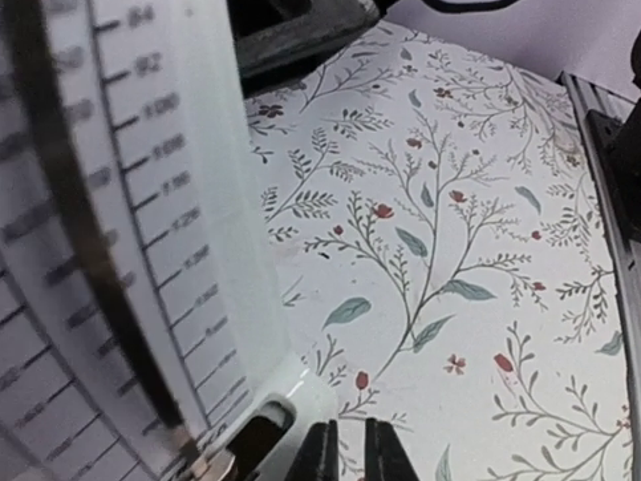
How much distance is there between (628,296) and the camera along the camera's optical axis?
0.24 meters

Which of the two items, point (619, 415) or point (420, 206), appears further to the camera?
point (420, 206)

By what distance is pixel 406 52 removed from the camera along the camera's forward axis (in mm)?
426

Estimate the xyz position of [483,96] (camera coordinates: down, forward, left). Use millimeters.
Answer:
(-134, 389, -152)

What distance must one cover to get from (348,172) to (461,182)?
77 mm

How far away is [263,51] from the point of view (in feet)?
0.39

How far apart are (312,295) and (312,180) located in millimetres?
83

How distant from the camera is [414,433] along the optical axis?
0.17 meters

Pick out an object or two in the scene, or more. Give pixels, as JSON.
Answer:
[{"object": "metronome", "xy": [76, 203]}]

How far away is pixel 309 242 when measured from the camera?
23.2 cm

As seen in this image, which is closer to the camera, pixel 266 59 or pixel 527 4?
pixel 266 59

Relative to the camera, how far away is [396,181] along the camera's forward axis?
0.913 feet

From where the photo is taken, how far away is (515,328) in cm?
21.3

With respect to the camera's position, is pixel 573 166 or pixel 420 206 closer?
pixel 420 206

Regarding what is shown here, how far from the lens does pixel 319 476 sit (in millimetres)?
73

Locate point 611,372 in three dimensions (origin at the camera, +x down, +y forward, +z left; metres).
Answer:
(0.073, 0.199, -0.152)

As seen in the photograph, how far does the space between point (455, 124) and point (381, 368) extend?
228mm

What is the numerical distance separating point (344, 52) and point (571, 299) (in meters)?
0.30
